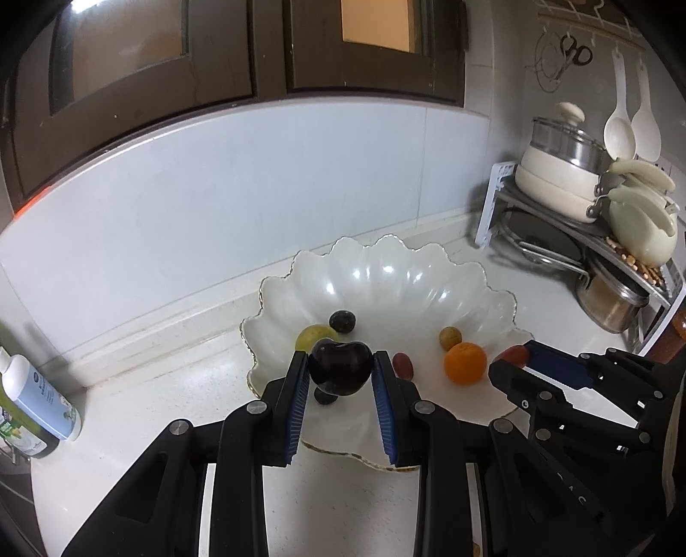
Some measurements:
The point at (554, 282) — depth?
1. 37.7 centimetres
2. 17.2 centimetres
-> 1
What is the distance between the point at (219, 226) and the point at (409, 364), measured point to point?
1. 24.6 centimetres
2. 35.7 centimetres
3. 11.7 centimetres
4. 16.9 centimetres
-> 1
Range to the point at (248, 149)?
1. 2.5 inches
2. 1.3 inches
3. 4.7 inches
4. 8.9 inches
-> 4
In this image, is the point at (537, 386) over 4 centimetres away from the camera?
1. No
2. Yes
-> 2
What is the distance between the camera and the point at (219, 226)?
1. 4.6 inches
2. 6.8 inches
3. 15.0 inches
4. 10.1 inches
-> 4
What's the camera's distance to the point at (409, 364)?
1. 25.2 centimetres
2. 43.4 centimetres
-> 1
